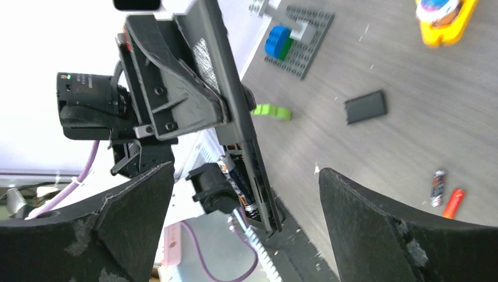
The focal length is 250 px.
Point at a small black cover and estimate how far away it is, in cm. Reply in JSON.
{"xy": [365, 107], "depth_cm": 38.7}
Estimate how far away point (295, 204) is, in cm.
47.3
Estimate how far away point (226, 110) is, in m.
0.153
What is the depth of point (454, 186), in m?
0.298
